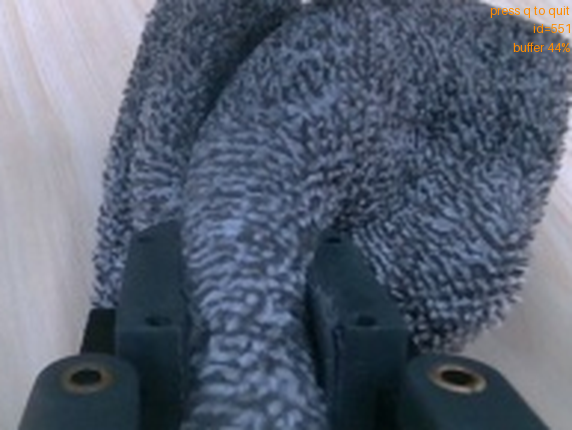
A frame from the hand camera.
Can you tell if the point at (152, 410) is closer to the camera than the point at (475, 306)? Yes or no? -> yes
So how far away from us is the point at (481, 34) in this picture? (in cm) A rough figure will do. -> Looking through the camera, the point at (481, 34) is about 12 cm away.
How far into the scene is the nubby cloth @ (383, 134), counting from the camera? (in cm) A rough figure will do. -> The distance from the camera to the nubby cloth @ (383, 134) is 11 cm.
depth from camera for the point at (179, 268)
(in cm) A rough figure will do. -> The point at (179, 268) has a depth from the camera of 9 cm.
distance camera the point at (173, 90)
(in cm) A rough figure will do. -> Relative to the camera, the point at (173, 90) sits at a depth of 12 cm.
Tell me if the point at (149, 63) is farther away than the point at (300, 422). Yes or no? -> yes
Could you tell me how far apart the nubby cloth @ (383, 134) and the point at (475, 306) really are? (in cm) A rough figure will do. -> The segment joining the nubby cloth @ (383, 134) and the point at (475, 306) has a length of 3 cm.
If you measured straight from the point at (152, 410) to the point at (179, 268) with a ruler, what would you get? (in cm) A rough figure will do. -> The estimated distance from the point at (179, 268) to the point at (152, 410) is 2 cm.
